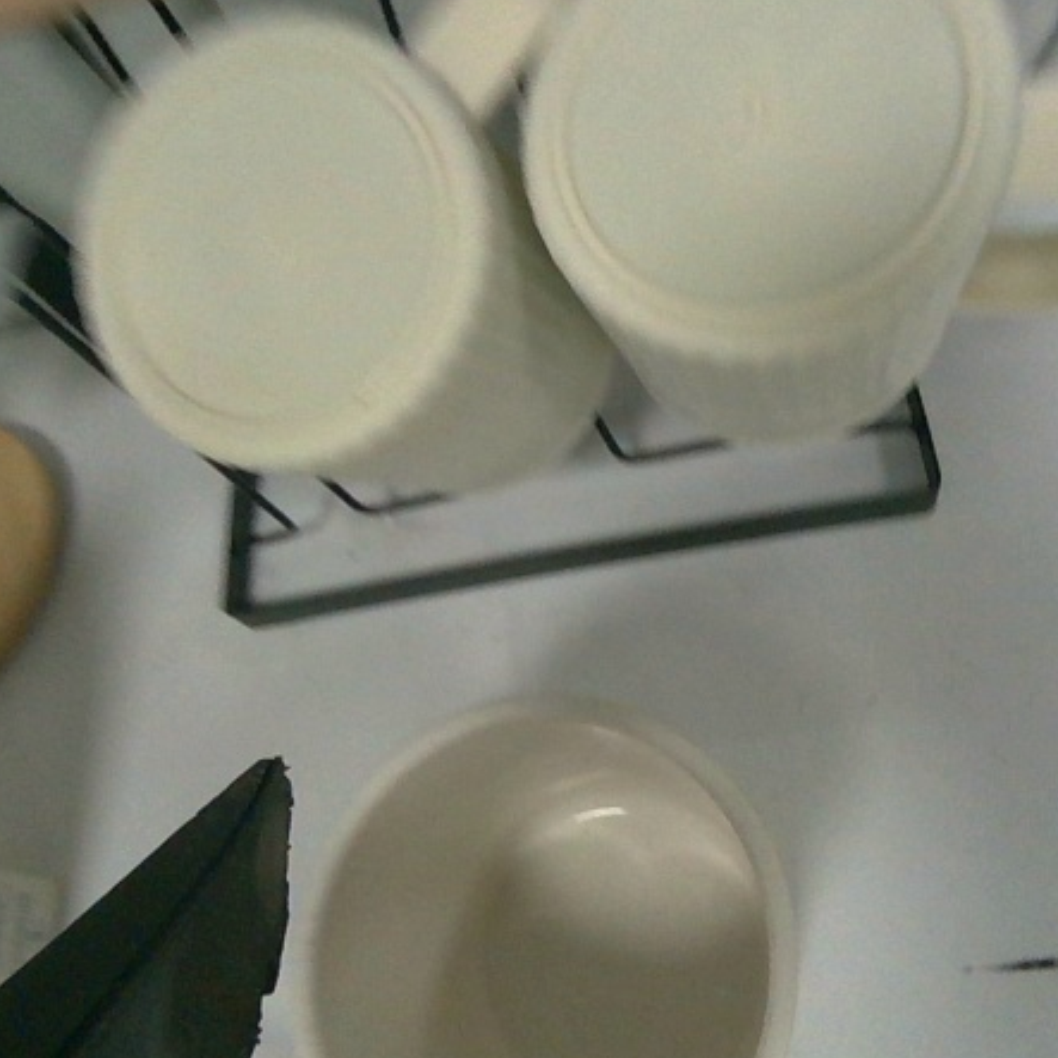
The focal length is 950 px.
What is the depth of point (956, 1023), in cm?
22.3
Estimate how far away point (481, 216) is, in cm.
14.7
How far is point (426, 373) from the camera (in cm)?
15.0
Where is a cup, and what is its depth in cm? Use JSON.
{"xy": [552, 915], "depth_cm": 25.5}
